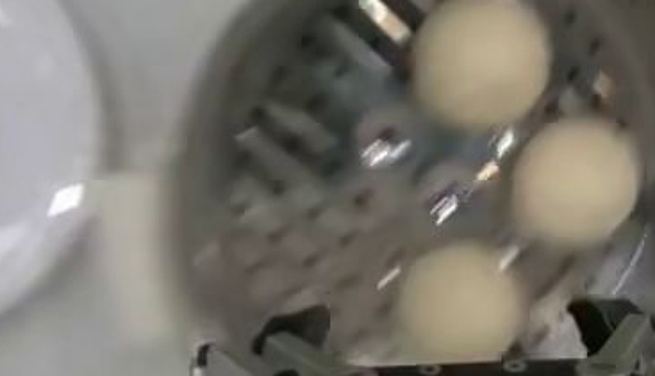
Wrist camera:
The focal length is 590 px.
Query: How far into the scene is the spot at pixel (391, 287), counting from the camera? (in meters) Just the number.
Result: 0.355
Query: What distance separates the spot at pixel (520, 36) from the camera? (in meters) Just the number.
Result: 0.286
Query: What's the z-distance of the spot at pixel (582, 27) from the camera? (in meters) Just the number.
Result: 0.330
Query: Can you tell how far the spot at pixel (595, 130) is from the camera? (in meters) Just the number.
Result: 0.320
